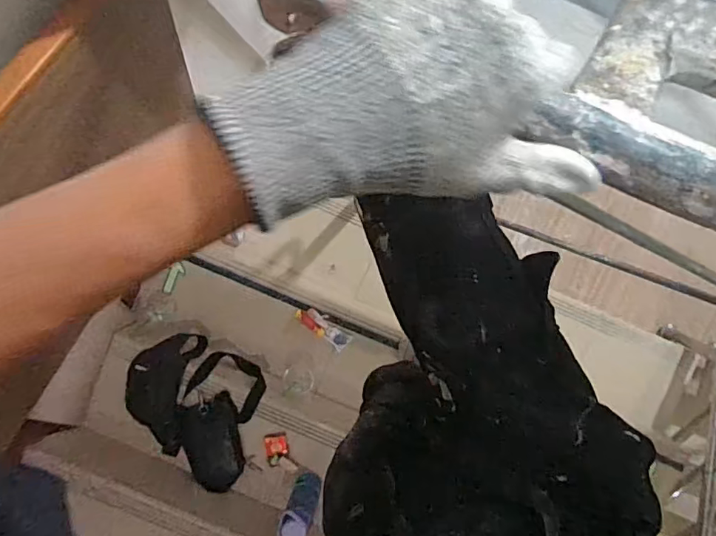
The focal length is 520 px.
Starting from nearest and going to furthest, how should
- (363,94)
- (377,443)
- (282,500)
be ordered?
(363,94) → (377,443) → (282,500)

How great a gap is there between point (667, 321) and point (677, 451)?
467 millimetres

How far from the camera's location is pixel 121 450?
1490mm

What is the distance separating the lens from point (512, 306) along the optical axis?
514 mm

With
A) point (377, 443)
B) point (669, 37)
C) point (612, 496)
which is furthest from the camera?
point (377, 443)

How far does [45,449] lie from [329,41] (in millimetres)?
1498

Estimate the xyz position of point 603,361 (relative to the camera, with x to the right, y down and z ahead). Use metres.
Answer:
(0.849, 0.320, 1.776)

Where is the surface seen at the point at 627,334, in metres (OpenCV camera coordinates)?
(0.925, 0.227, 1.759)

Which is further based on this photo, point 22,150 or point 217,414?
point 217,414

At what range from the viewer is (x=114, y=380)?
150.4cm

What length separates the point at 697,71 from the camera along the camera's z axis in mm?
267

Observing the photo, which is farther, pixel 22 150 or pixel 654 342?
pixel 654 342

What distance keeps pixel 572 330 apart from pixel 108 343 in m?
1.473

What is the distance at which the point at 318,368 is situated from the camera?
1602 millimetres

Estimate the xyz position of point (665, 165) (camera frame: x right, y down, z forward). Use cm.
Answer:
(15.8, -5.3, 26.1)

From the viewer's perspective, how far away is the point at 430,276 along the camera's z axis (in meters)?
0.507

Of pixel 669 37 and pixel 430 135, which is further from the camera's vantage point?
pixel 669 37

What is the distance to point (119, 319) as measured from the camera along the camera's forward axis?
1552 millimetres

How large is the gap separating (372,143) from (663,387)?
6.365 ft

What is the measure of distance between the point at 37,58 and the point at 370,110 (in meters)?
0.812

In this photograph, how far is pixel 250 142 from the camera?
0.211 metres

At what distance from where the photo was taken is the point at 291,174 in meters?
0.222

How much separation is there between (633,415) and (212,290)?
4.859 feet
